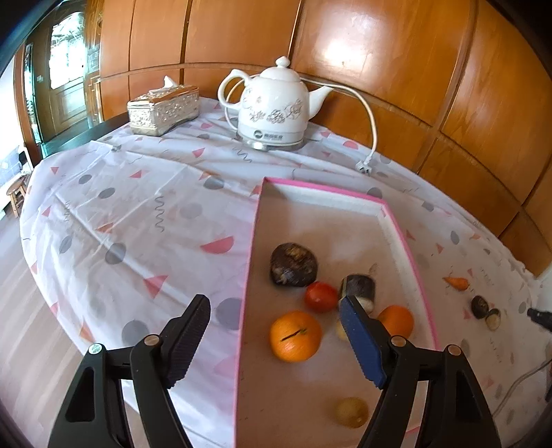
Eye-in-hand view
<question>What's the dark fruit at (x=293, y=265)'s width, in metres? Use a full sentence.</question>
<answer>The real width of the dark fruit at (x=293, y=265) is roughly 0.046 metres.</answer>
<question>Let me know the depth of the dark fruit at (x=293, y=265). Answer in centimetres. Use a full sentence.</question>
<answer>In this image, the depth of the dark fruit at (x=293, y=265) is roughly 19.2 centimetres.</answer>
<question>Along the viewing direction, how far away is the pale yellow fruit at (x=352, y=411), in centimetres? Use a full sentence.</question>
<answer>The distance from the camera to the pale yellow fruit at (x=352, y=411) is 11.1 centimetres.</answer>
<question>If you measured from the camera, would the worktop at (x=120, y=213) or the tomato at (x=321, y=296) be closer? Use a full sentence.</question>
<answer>Of the tomato at (x=321, y=296) and the worktop at (x=120, y=213), the one nearer the lens is the tomato.</answer>
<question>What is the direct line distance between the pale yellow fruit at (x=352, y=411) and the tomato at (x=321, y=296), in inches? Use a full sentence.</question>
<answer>In the real scene, the pale yellow fruit at (x=352, y=411) and the tomato at (x=321, y=296) are separated by 4.1 inches, point to point.</answer>
